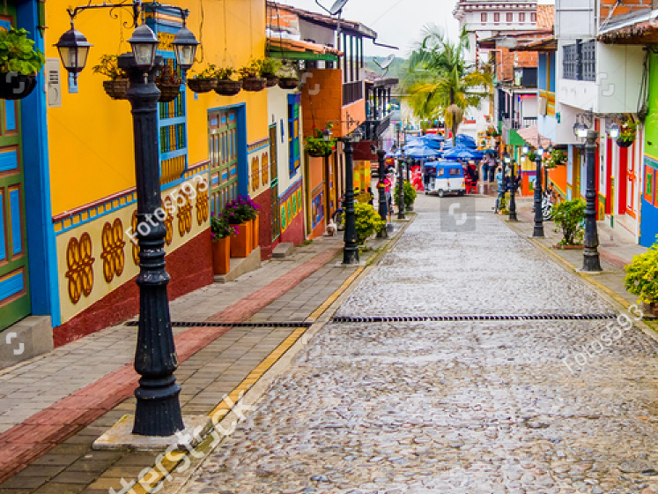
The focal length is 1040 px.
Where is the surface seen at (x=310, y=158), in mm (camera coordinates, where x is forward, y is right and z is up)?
(31426, -525, 2649)

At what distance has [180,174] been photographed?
1518cm

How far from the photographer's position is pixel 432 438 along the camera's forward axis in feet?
22.3

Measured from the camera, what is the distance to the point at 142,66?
6.60m

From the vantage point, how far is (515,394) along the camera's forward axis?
799cm

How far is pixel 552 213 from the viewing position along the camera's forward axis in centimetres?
2254

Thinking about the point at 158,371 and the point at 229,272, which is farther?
the point at 229,272

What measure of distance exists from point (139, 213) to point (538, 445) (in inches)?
115

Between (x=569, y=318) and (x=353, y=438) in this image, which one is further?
(x=569, y=318)

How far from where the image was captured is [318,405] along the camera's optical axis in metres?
7.87

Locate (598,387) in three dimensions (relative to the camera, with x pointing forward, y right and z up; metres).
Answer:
(8.14, 2.15, -1.13)

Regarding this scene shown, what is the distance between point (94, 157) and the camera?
11.6 meters

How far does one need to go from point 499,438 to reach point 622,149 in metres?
21.5

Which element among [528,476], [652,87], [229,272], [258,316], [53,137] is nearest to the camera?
[528,476]

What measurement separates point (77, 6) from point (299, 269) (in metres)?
8.71

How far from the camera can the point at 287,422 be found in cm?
738

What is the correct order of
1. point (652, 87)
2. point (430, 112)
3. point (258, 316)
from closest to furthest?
point (258, 316)
point (652, 87)
point (430, 112)

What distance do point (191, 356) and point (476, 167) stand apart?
161ft

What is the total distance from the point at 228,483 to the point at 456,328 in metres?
5.62

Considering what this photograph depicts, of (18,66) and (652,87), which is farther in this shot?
(652,87)

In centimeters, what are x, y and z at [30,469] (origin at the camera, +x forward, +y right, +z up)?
(634, -173, -130)

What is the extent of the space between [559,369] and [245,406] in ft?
9.24

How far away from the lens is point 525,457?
6.30 meters
